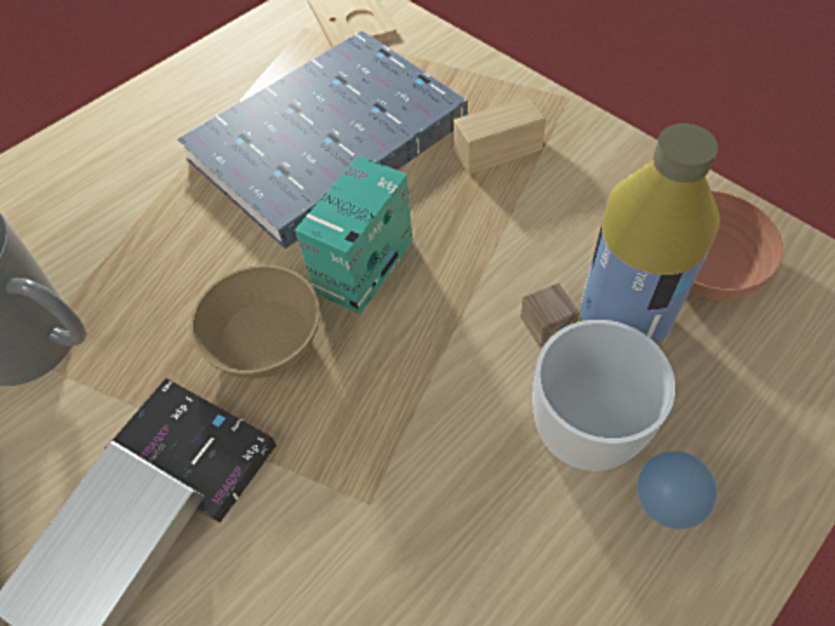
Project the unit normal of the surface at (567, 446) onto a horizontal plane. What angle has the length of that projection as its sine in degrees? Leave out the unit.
87
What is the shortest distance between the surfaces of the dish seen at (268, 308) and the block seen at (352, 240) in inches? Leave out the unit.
0.3
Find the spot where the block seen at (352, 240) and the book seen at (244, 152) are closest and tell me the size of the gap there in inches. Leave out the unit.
1.1
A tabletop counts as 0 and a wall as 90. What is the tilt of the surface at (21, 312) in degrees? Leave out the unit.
86
